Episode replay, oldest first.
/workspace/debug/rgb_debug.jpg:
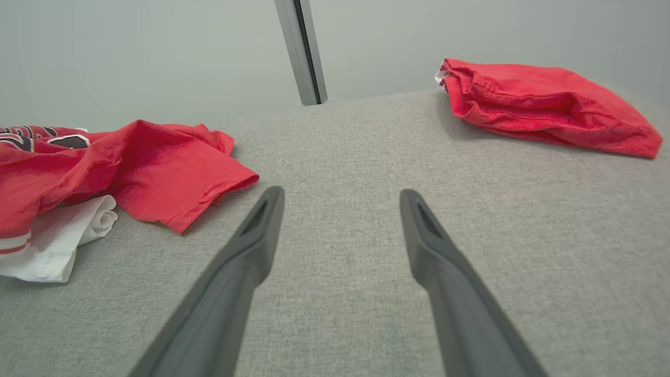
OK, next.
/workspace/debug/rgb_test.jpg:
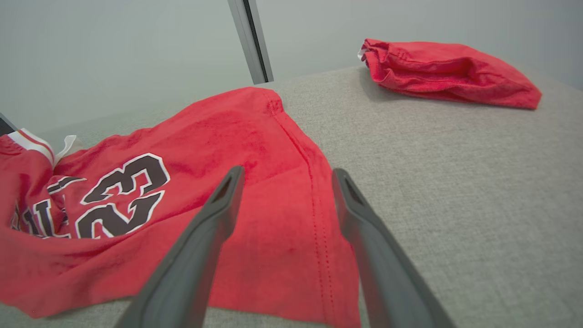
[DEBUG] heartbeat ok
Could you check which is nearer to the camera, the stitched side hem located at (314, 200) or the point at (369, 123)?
the stitched side hem located at (314, 200)
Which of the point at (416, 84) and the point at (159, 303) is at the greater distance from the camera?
the point at (416, 84)
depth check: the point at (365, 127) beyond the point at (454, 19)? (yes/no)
no
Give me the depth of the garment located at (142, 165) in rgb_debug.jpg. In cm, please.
approx. 26.9 centimetres
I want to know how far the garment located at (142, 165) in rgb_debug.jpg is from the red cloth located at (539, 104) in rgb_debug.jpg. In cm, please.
approx. 34.7 centimetres
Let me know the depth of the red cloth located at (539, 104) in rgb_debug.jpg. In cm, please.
approx. 22.6 centimetres
